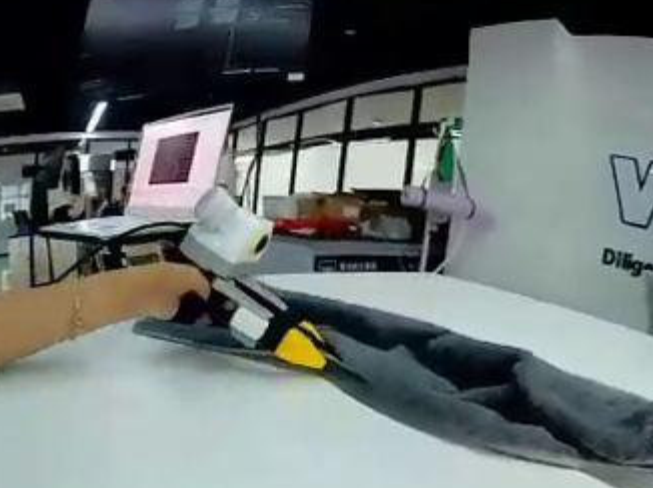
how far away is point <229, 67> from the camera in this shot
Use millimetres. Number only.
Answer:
817
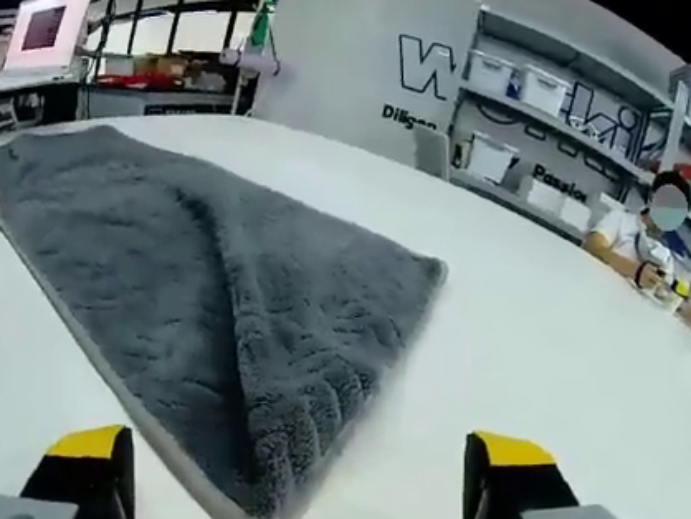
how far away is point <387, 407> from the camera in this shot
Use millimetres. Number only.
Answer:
189
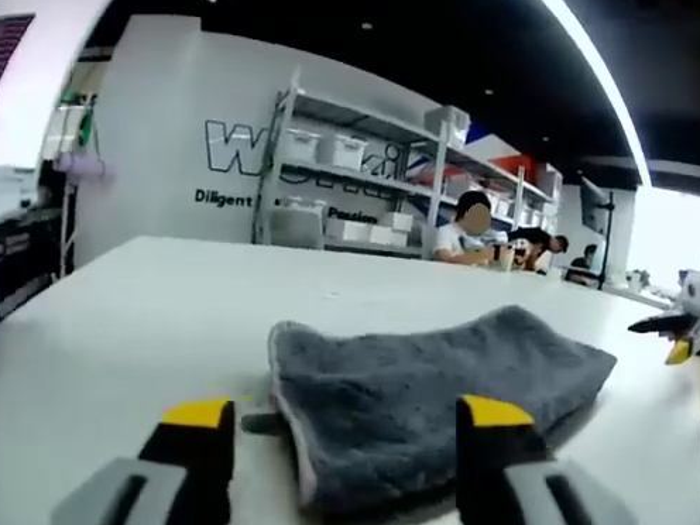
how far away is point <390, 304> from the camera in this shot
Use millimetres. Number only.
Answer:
524
